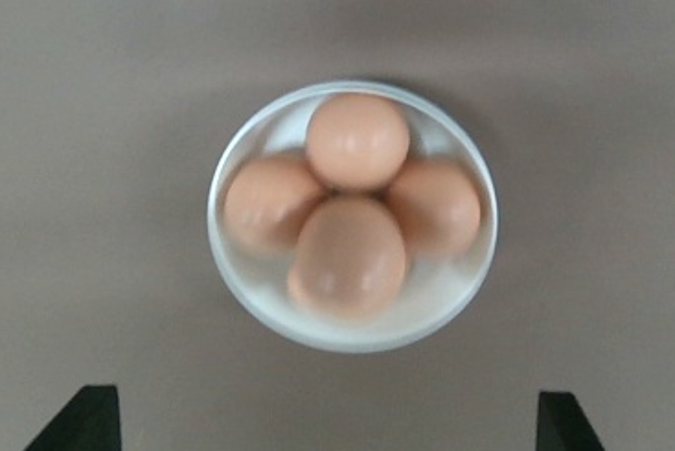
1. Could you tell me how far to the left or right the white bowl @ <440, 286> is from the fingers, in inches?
Right 1.5 inches.
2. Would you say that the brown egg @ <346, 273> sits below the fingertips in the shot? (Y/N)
N.
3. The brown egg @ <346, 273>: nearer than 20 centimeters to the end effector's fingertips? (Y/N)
Y.
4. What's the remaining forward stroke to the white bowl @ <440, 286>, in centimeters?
14.8 centimeters.
